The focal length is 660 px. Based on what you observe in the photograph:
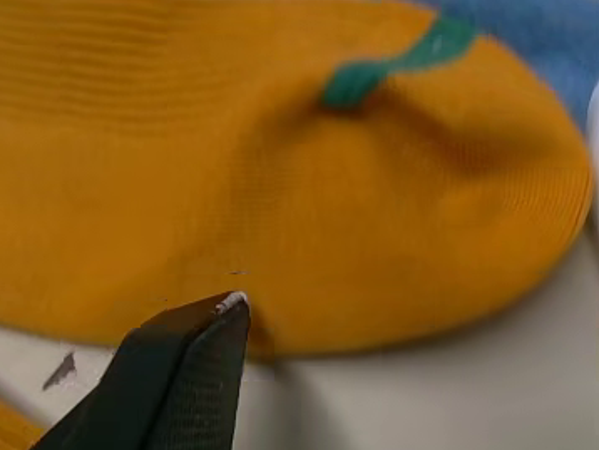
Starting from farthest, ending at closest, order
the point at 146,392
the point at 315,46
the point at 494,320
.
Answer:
the point at 315,46, the point at 494,320, the point at 146,392

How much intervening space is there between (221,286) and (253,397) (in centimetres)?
2.0

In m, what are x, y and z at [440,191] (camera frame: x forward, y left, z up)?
(0.112, -0.024, 0.006)

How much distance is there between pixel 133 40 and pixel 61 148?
0.028 m

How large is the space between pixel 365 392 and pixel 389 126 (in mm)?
46

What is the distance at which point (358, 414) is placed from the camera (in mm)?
102

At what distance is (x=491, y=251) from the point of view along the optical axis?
10.7 cm

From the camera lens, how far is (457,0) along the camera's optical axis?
0.442 ft

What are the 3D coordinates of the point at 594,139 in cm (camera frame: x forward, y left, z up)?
(11.8, -5.5, 1.6)

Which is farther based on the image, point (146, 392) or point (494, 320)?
point (494, 320)

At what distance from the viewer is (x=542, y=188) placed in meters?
0.109

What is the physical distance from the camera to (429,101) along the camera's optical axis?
11.0cm

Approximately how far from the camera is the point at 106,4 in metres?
0.148

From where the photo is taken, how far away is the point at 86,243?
4.65 inches

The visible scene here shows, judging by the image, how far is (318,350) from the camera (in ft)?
0.344

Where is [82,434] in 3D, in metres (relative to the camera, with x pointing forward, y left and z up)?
(0.067, 0.021, -0.021)

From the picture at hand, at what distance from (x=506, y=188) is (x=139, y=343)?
0.065 meters

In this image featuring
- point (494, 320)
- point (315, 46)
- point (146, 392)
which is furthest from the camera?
point (315, 46)

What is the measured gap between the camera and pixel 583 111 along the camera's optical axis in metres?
0.122

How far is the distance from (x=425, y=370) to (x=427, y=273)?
0.63 inches

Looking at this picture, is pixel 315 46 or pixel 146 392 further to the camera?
pixel 315 46

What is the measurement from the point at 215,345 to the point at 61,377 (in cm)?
3.5
